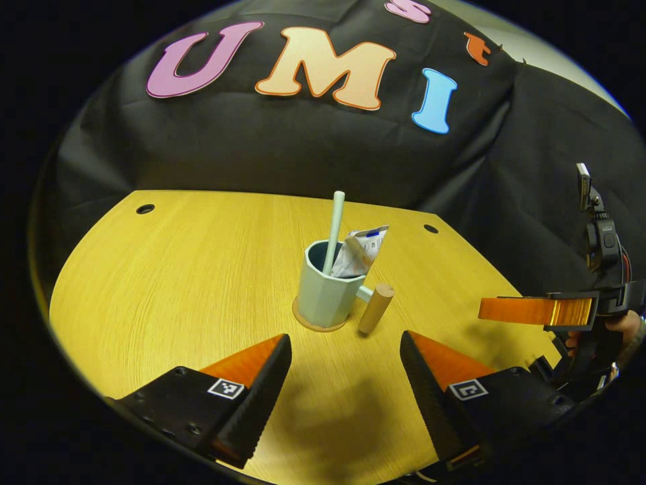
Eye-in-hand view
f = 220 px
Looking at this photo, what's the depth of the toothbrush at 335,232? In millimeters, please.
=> 270 millimeters
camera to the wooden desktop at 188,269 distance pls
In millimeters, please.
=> 307 millimeters
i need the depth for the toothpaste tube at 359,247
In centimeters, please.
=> 20.6 centimeters
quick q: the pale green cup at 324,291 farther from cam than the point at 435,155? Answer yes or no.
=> no
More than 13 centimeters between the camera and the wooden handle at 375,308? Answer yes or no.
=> yes
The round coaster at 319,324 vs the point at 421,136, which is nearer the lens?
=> the round coaster at 319,324
